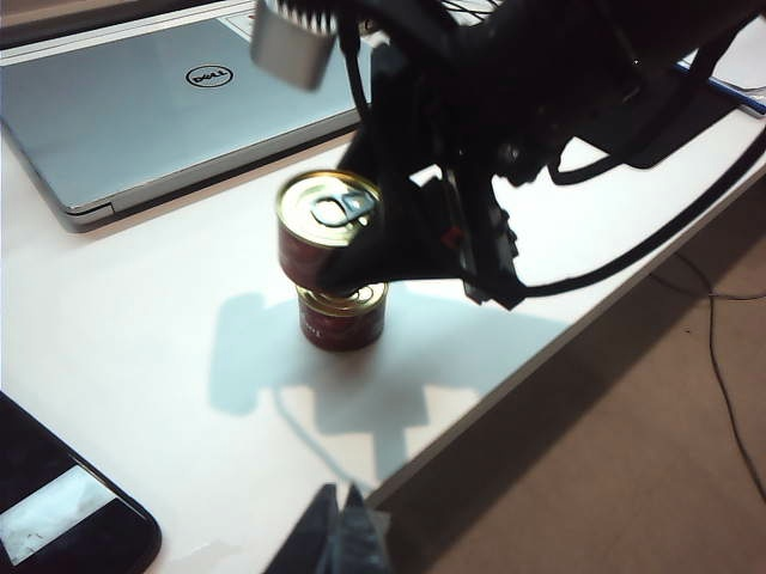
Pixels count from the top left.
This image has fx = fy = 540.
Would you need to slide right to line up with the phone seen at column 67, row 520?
no
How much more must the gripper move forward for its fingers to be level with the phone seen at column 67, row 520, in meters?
For the fingertips to be even with the phone seen at column 67, row 520, the arm must advance 0.093 meters.
